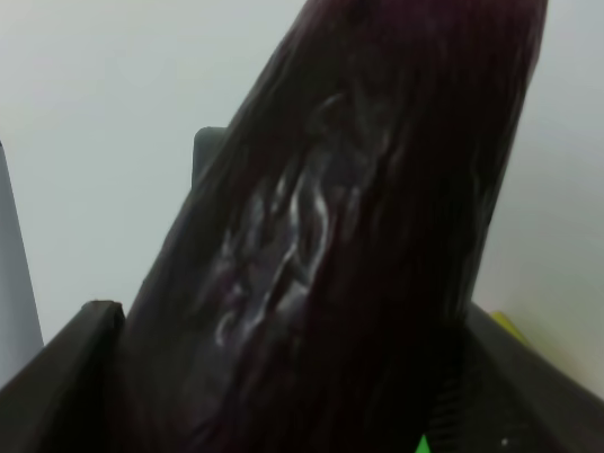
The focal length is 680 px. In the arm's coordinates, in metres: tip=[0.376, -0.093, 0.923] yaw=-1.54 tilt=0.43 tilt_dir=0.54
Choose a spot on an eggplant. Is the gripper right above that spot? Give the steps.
Eggplant: pixel (305, 293)
Where the gripper would land: (273, 362)
Error right in the image ≈ 0.012 m
Error up in the image ≈ 0.018 m
Image right, in the arm's axes = (cos(yaw), sin(yaw)) = (cos(-1.54), sin(-1.54)) = (0.031, -1.000)
Image up, in the arm's axes = (-sin(yaw), cos(yaw)) = (1.000, 0.031)
Move = error right × image right + error up × image up = 0.012 × (0.031, -1.000) + 0.018 × (1.000, 0.031) = (0.018, -0.011) m
New position = tip + move = (0.376, -0.093) + (0.018, -0.011) = (0.394, -0.104) m
Distance to move = √(0.018² + (-0.011)²) = 0.021 m
Lined up (within 0.02 m)? 0.021 ≥ 0.02, so no
